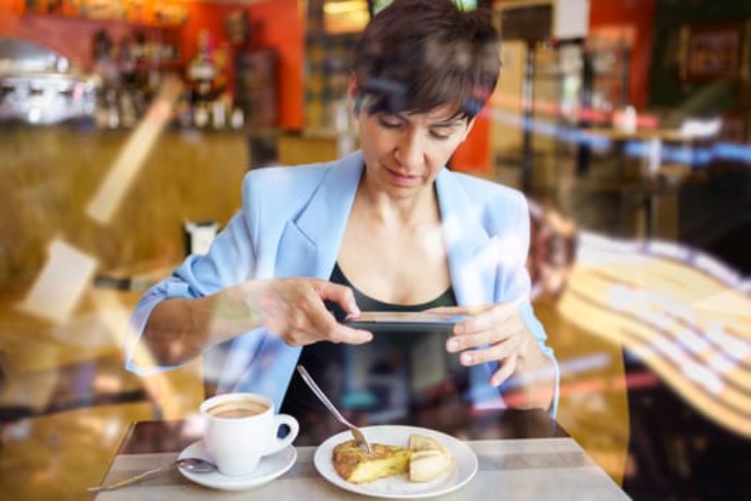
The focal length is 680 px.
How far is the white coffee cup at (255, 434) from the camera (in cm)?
60.2
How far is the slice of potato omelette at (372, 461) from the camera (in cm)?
62.3
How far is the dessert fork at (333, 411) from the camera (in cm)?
67.2
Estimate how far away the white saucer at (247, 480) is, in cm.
60.3
